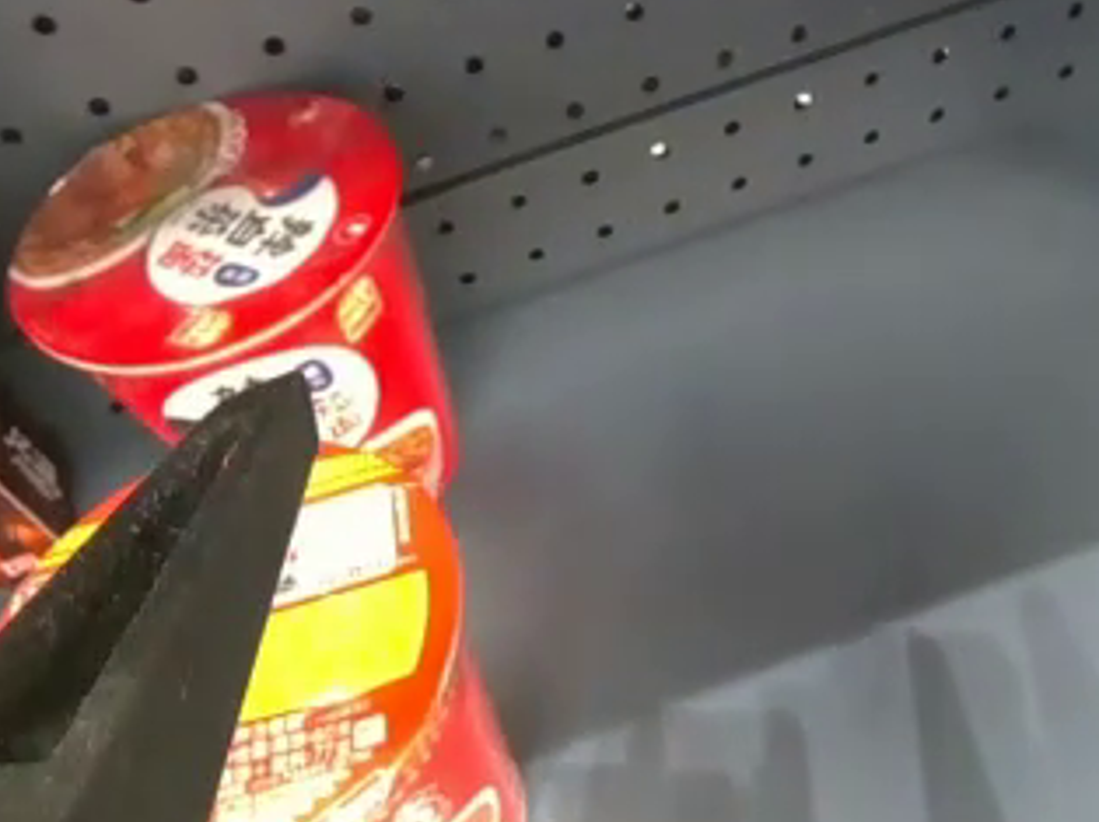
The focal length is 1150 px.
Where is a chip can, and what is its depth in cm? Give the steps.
Location: (215, 274)
Opposite edges: (30, 224), (422, 302)
Apparent size = √((422 - 30)² + (302 - 224)²) = 400 px
Real size ≈ 10.0 cm
Depth = focal length · real size / apparent size = 1150 · 10.0 / 400 = 28.8 cm
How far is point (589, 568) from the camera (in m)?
0.333
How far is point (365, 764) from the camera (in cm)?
19.4
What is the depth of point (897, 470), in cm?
33.8
